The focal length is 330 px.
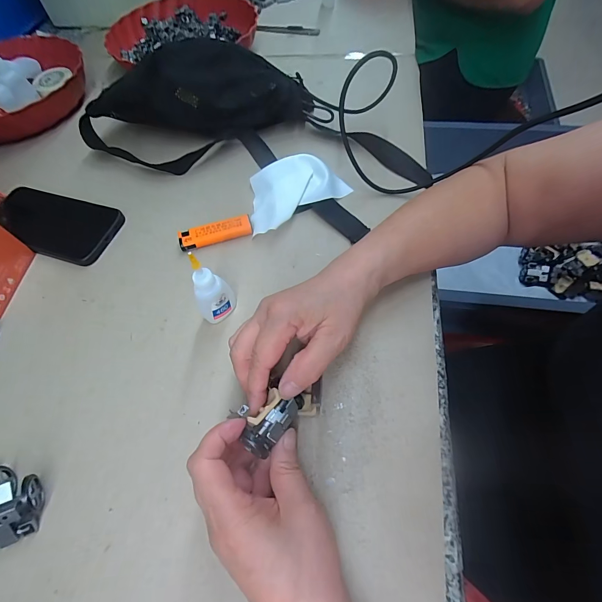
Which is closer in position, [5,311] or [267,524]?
[267,524]

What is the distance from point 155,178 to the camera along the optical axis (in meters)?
0.425

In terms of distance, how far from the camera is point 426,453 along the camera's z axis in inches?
9.98

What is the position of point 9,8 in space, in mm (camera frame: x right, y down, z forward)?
(-568, -569, 618)

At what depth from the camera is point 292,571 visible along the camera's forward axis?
6.69 inches

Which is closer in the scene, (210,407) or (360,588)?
(360,588)

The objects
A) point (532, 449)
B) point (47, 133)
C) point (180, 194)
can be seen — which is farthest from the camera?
point (47, 133)

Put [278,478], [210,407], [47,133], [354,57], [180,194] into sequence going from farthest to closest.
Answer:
1. [354,57]
2. [47,133]
3. [180,194]
4. [210,407]
5. [278,478]

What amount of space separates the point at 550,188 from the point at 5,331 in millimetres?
509

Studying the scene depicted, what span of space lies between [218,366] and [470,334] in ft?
1.477

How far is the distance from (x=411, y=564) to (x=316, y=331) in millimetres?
164

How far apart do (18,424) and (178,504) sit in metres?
0.162

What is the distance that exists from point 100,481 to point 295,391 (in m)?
0.174

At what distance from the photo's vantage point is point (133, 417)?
0.906 feet

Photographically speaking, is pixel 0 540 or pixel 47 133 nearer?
pixel 0 540

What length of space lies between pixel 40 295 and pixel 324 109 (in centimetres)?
40.6

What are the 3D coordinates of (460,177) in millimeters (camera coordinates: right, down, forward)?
(156, -122, 330)

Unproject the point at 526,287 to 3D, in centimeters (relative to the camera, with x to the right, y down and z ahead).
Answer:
(40.2, -2.4, 60.6)

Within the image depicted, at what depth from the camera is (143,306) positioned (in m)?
0.328

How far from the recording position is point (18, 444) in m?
0.267

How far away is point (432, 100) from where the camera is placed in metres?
0.734

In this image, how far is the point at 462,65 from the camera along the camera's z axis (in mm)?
701

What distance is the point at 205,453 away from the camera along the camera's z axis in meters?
0.192
